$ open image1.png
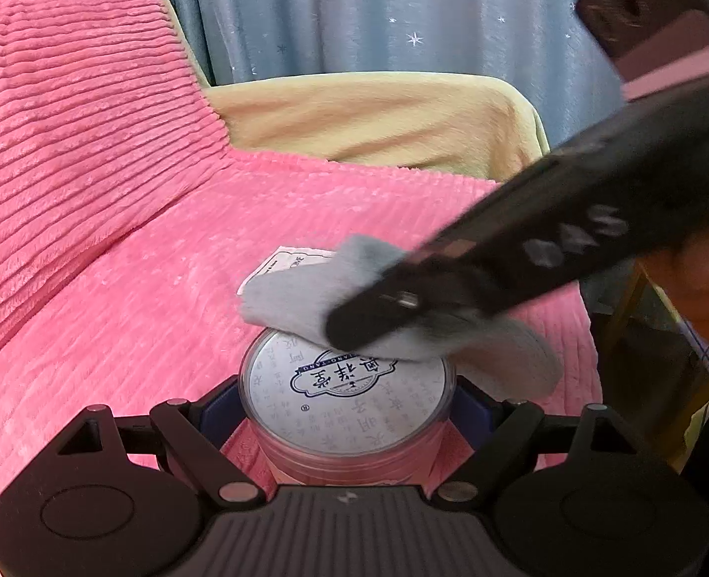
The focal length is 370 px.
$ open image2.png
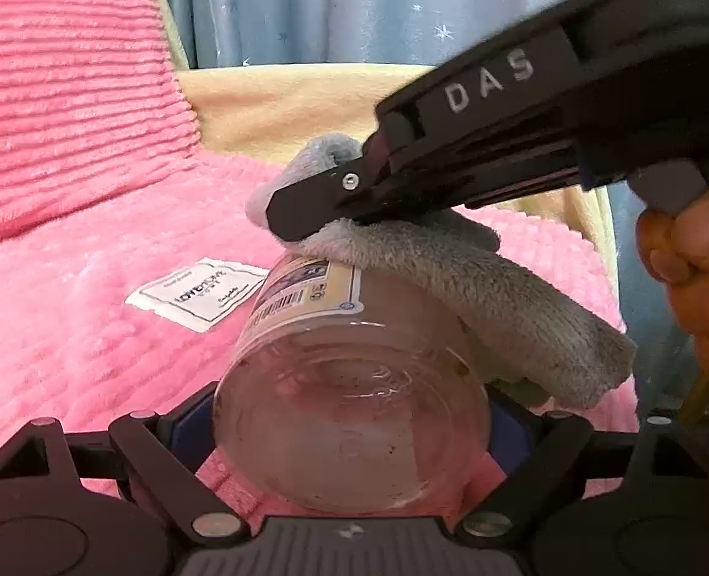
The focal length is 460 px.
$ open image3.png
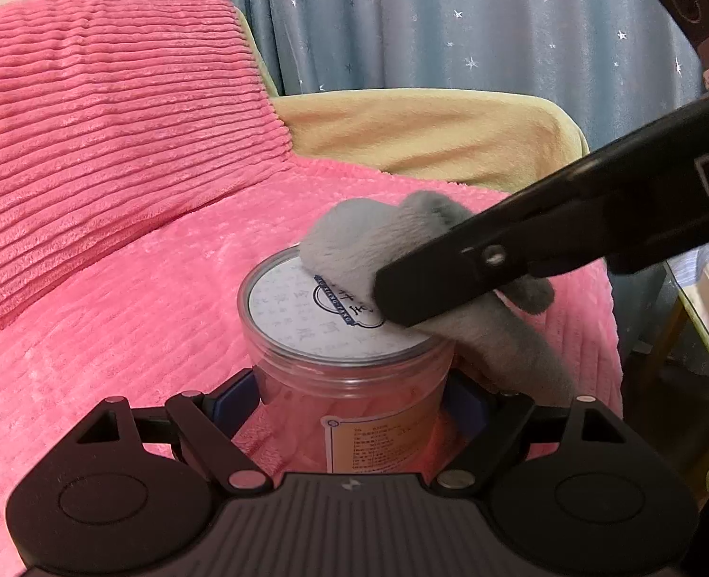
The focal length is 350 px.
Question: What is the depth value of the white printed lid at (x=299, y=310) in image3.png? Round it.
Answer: 4 inches

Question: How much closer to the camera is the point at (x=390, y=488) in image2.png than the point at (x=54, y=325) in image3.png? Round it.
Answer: 4 inches

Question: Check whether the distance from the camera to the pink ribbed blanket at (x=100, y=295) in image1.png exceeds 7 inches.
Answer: yes

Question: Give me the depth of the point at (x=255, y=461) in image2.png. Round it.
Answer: 5 inches

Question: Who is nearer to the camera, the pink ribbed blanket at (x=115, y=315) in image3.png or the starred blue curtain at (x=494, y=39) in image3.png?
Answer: the pink ribbed blanket

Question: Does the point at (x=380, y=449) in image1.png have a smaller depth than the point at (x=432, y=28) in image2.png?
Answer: yes

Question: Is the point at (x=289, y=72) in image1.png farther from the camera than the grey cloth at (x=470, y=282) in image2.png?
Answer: yes

